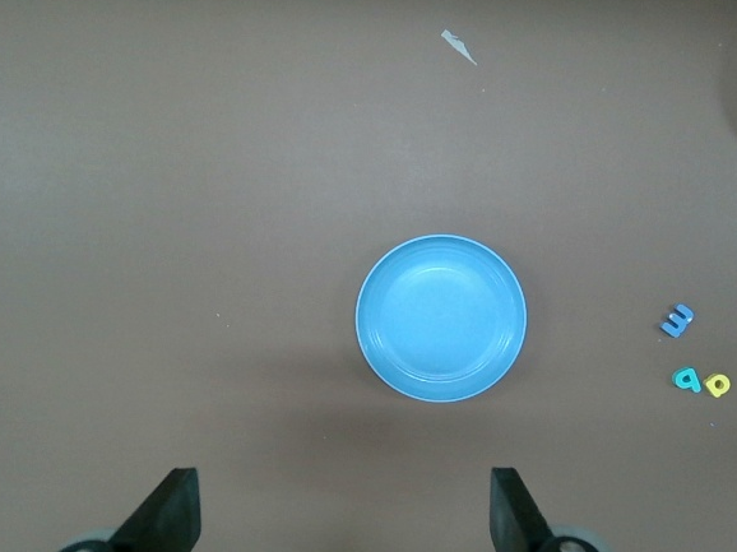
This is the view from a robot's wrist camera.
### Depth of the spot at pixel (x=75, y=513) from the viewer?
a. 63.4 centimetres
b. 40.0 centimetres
a

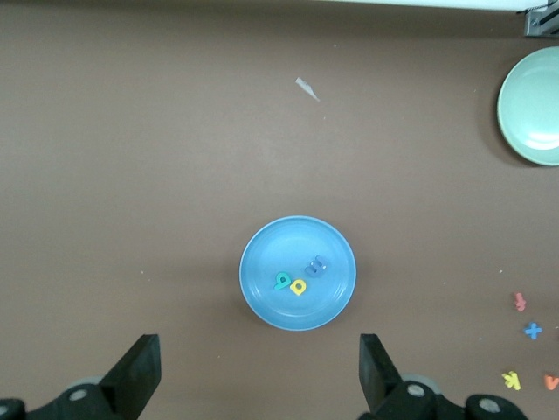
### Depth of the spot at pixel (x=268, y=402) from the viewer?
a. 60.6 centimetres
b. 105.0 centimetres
a

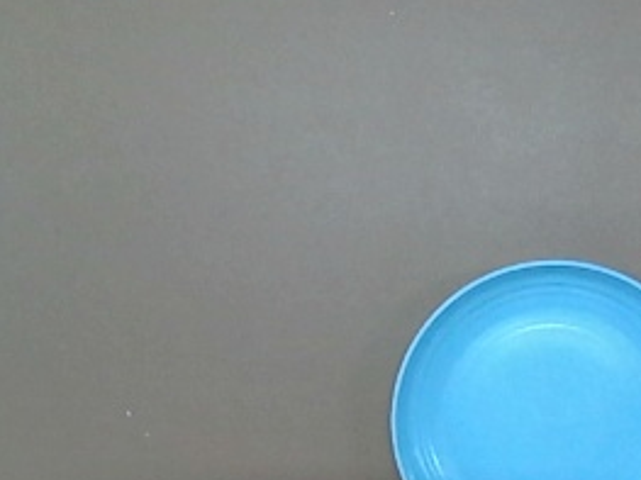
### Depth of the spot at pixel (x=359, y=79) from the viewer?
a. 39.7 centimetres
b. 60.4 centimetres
b

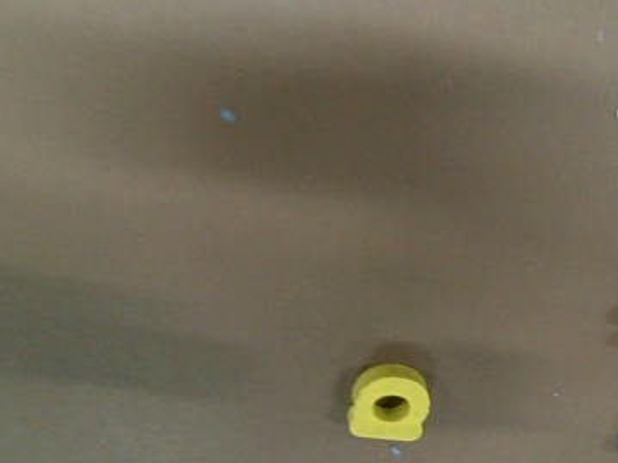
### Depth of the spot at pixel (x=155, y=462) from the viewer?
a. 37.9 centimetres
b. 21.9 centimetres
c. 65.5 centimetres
b

